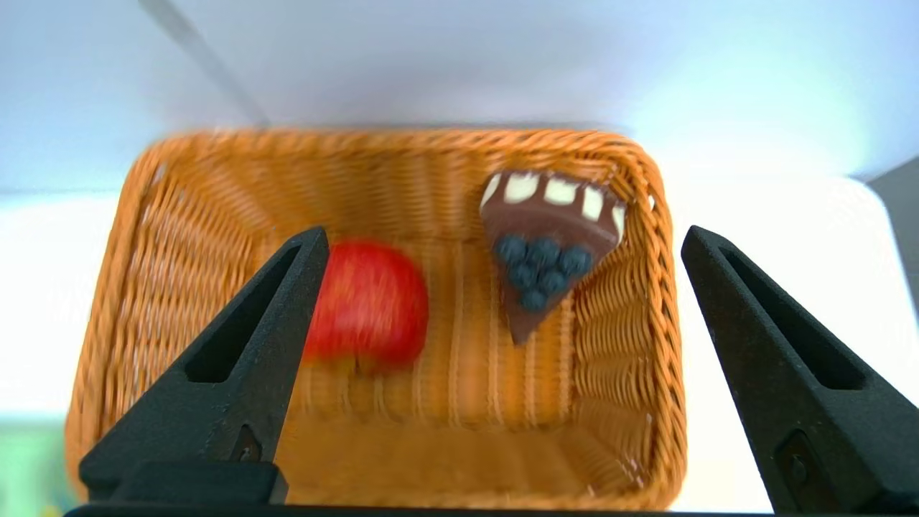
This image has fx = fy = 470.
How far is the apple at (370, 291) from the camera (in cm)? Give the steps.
Real span ≈ 6.0 cm
Edges: (363, 357), (376, 243)
Span in the image = √((376 − 363)² + (357 − 243)²) = 115 px
Depth = focal length × real span / span in the image = 470 × 6.0 / 115 = 24.5 cm
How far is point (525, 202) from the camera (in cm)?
23.4
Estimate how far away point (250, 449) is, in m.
0.075
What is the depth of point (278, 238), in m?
0.328
